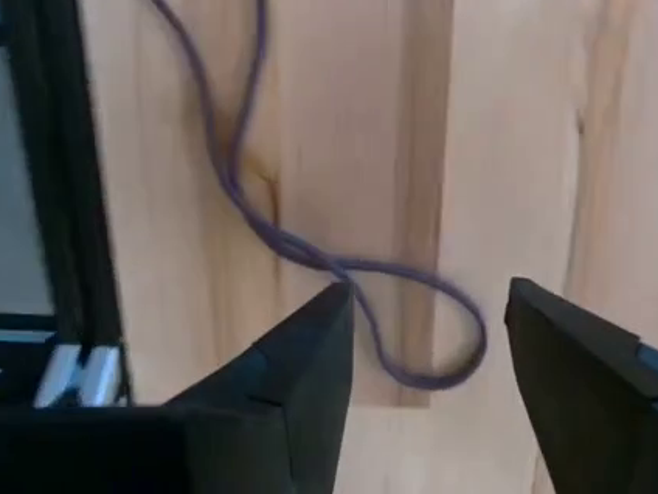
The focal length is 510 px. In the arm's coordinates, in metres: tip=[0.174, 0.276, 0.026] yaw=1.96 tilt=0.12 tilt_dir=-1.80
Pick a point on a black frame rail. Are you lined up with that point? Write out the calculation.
Black frame rail: at (47, 168)
Spot straight below the gripper: (439, 249)
Error right in the image: about -0.107 m
Error up in the image: about 0.021 m
Image right, in the arm's axes = (cos(yaw), sin(yaw)) = (cos(1.96), sin(1.96)) = (-0.379, 0.925)
Image up, in the arm's axes = (-sin(yaw), cos(yaw)) = (-0.925, -0.379)
Move = error right * image right + error up * image up = -0.107 * (-0.379, 0.925) + 0.021 * (-0.925, -0.379) = (0.021, -0.107) m
New position = tip + move = (0.174, 0.276) + (0.021, -0.107) = (0.195, 0.169) m
Length of the move = sqrt(0.021^2 + (-0.107)^2) = 0.109 m
Lined up (within 0.02 m)? 0.109 >= 0.02, so no
